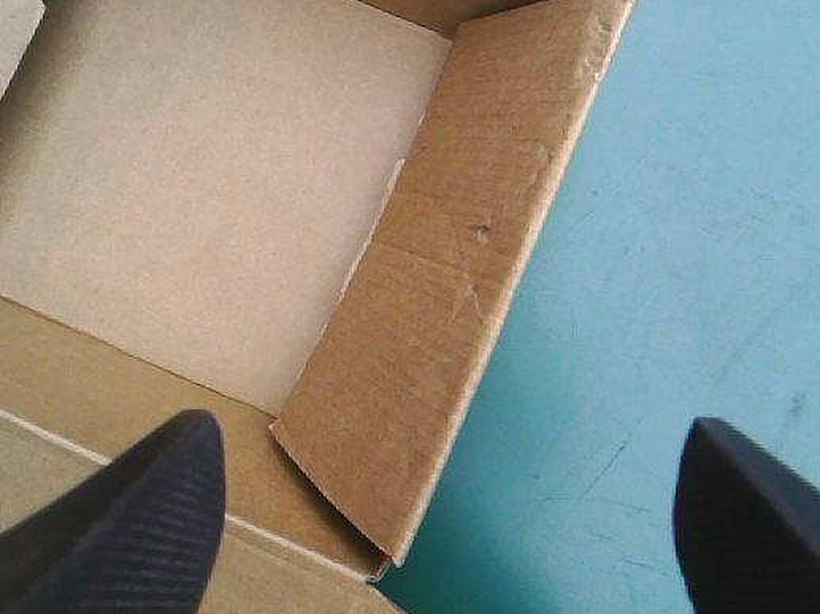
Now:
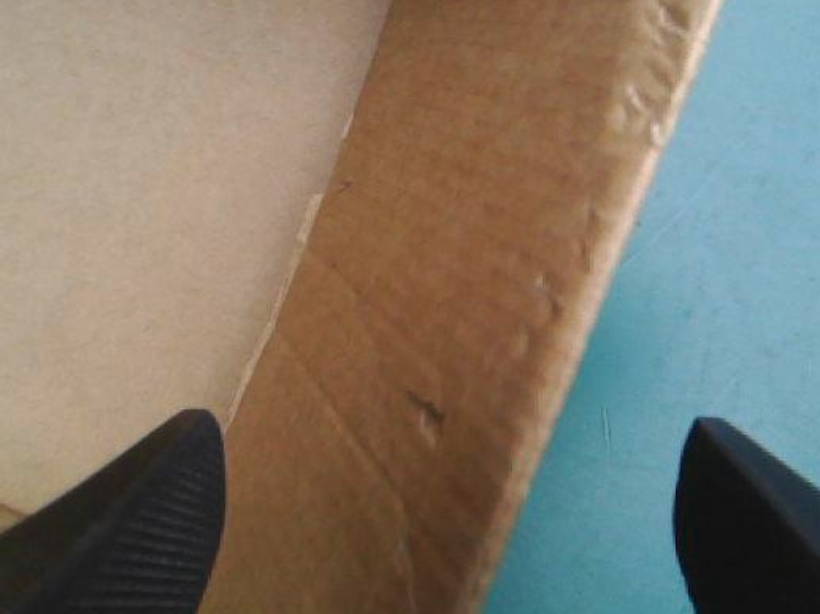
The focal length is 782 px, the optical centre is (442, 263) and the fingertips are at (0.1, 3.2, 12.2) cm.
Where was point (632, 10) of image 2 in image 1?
[586, 26]
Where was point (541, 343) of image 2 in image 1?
[543, 173]
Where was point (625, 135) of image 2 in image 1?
[583, 79]
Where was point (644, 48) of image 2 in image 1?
[592, 41]
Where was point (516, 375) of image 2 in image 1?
[531, 190]
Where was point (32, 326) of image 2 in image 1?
[197, 250]
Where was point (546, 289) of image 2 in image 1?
[546, 151]
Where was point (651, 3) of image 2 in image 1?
[595, 22]
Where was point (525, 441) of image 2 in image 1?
[535, 217]
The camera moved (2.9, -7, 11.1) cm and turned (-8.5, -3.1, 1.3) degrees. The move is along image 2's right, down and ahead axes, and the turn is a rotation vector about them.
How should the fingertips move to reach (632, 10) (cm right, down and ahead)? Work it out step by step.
Same point in image 1: (586, 26)
Lens distortion: small
Corrected for the turn = (586, 26) rotated by (8.5, 3.1, -1.3) degrees = (633, -115)
Parallax in y = -115 − 10 = -125 px
Pixels from centre = -115 − 263 = -378 px
Depth = (focal length × move down − pixels from centre × move ahead) / parallax = (782 × (-7) − (-378) × 11.1) / (-125) = (-5474 − (-4195.8)) / (-125) = -1278.2 / (-125) = 10.2 cm
Right of the camera = (x − centre x) × depth / focal length = (632 − 442) × 10.2 / 782 = 2.5 cm
Down from the camera = (y − centre y) × depth / focal length = (10 − 263) × 10.2 / 782 = -3.3 cm
From the fingertips = (right, down, depth) − fingertips = (2.5, -3.3, 10.2) − (0.1, 3.2, 12.2) = (2.4, -6.5, -2.0) cm
Between the fingers? no
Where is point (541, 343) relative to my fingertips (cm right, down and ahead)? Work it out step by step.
Same point in image 1: (543, 173)
Lens distortion: small
Corrected for the turn = (543, 173) rotated by (8.5, 3.1, -1.3) degrees = (587, 48)
Parallax in y = 48 − 343 = -295 px
Pixels from centre = 48 − 263 = -215 px
Depth = (focal length × move down − pixels from centre × move ahead) / parallax = (782 × (-7) − (-215) × 11.1) / (-295) = (-5474 − (-2386.5)) / (-295) = -3087.5 / (-295) = 10.5 cm
Right of the camera = (x − centre x) × depth / focal length = (541 − 442) × 10.5 / 782 = 1.3 cm
Down from the camera = (y − centre y) × depth / focal length = (343 − 263) × 10.5 / 782 = 1.1 cm
From the fingertips = (right, down, depth) − fingertips = (1.3, 1.1, 10.5) − (0.1, 3.2, 12.2) = (1.2, -2.1, -1.7) cm
Between the fingers? no
